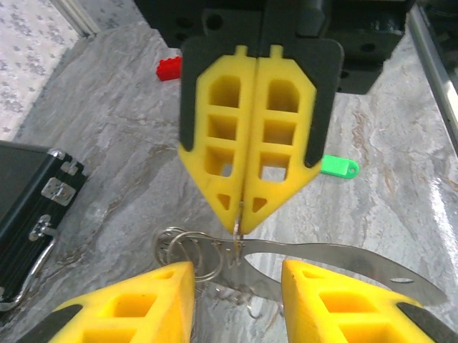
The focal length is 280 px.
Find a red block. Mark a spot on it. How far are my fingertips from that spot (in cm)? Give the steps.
Where the fingertips would meet: at (236, 277), depth ≈ 9.3 cm
Red block: at (167, 71), depth ≈ 48.1 cm
Ahead = object depth − fingertip depth = 48.1 − 9.3 = 38.8 cm
Right of the fingertips ≈ -11.2 cm
Down from the fingertips ≈ -20.8 cm
Distance = √(ahead² + right² + down²) = √(38.8² + (-11.2)² + (-20.8)²) = 45.4 cm
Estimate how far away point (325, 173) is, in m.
0.307
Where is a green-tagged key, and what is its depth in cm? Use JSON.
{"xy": [334, 166], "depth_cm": 30.4}
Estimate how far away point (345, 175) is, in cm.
29.7
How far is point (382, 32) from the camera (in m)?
0.103
